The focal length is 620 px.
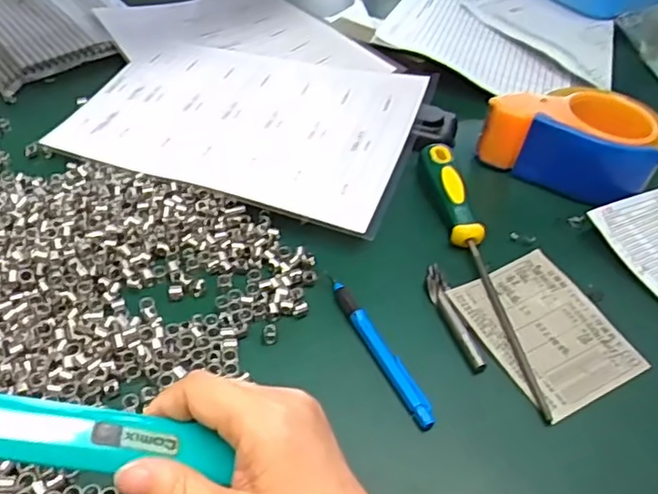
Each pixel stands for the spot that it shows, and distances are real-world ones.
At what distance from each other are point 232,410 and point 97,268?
0.752 feet

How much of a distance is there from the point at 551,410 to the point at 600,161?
0.227m

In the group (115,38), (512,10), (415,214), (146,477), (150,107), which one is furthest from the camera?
(512,10)

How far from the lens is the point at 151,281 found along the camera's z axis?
440mm

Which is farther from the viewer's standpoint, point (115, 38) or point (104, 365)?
point (115, 38)

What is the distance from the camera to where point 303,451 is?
0.250 meters

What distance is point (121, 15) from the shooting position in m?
0.697

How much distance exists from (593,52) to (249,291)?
1.734ft

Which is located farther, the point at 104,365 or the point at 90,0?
the point at 90,0

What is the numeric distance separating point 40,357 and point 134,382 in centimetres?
6.1

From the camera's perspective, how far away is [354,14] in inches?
28.54

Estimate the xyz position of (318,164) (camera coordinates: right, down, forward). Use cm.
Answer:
(-0.9, -7.0, 51.6)

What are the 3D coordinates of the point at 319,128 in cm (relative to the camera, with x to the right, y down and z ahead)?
(-0.9, -10.8, 55.5)

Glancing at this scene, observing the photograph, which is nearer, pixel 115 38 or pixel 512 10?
pixel 115 38

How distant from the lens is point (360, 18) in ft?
2.365

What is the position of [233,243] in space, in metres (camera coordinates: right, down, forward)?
(-0.073, -0.003, 0.467)

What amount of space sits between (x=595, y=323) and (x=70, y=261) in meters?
0.371

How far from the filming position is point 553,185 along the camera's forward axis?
54.6cm

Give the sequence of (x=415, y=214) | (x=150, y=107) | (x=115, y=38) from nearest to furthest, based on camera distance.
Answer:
(x=415, y=214) < (x=150, y=107) < (x=115, y=38)

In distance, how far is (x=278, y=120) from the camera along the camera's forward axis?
1.838 ft

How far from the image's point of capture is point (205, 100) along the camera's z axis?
22.86 inches

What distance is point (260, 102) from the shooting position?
22.76 inches

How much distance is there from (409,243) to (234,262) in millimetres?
136
